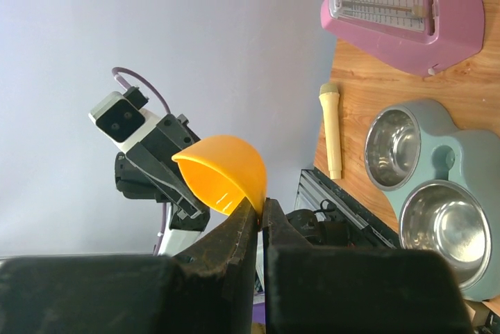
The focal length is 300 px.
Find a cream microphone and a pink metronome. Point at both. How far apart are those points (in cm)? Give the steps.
Cream microphone: pixel (328, 92), depth: about 71.2 cm
Pink metronome: pixel (420, 34), depth: about 38.0 cm
Difference in the image plane: about 5.7 cm
Depth difference = 71.2 - 38.0 = 33.2 cm
Straight-line distance = sqrt(difference in the image plane^2 + depth difference^2) = sqrt(5.7^2 + 33.2^2) = 33.7 cm
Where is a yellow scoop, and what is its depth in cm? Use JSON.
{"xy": [220, 163], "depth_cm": 12.0}
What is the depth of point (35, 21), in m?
0.638
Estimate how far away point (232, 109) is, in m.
0.808
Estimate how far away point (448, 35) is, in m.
0.372
